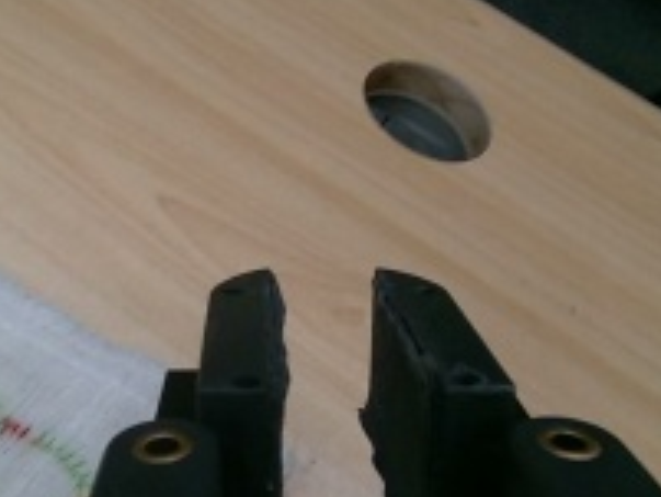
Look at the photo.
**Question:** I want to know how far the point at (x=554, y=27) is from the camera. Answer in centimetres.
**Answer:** about 167.6 centimeters

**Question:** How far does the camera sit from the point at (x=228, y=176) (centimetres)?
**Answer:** about 21.4 centimeters

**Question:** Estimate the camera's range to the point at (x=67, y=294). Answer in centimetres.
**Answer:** about 17.3 centimeters

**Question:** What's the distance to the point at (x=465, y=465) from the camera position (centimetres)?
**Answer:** about 7.5 centimeters

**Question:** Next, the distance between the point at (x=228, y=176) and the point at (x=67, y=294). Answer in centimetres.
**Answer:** about 6.3 centimeters

